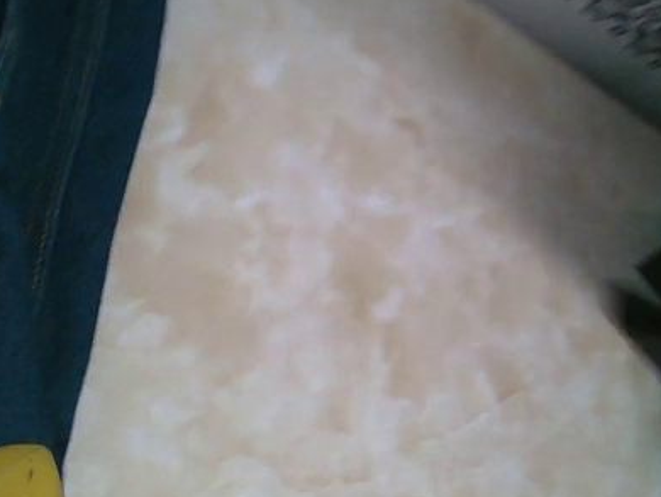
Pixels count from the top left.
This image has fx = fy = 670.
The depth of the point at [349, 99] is 36.5cm.
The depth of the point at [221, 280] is 30.5cm.
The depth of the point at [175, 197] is 29.7cm.
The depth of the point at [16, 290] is 22.8cm.
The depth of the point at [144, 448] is 27.5cm.
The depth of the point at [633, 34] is 48.2cm.
